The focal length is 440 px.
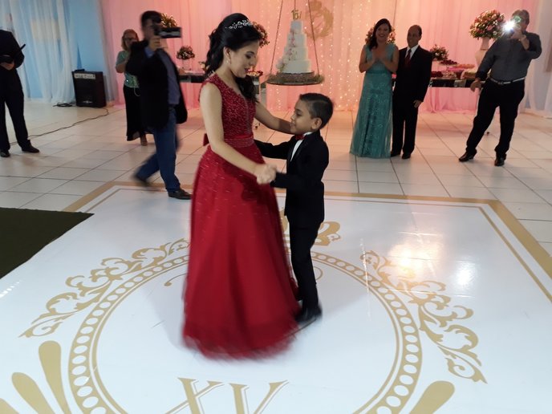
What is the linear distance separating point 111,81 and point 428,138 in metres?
6.06

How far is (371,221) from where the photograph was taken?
11.1 feet

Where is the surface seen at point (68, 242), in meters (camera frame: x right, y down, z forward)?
(-1.41, 0.24, 3.00)

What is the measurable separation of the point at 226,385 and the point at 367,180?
2963 mm

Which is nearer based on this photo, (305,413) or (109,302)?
(305,413)

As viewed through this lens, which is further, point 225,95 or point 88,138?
point 88,138

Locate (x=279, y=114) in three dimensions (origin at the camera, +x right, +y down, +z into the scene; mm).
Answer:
(65, -1664, 7906)

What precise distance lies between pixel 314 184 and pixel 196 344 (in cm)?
91

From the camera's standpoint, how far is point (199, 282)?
1.90 m

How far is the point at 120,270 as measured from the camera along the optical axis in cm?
266

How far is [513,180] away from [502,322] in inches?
102

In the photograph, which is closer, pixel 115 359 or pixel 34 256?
pixel 115 359

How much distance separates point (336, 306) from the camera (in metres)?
2.34

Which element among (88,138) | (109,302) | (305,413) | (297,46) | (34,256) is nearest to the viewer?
(305,413)

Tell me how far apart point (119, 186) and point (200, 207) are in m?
2.51

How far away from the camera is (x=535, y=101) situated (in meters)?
7.66

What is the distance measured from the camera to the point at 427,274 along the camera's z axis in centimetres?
266

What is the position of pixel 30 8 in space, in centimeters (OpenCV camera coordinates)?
(-463, -375, 832)

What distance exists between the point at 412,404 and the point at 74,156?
15.2 ft

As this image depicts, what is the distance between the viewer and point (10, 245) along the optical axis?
116 inches

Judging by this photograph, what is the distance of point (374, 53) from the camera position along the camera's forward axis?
15.9 ft

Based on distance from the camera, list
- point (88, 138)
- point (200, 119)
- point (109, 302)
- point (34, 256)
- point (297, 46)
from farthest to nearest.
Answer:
1. point (200, 119)
2. point (88, 138)
3. point (297, 46)
4. point (34, 256)
5. point (109, 302)

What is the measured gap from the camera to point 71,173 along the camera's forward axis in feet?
14.6
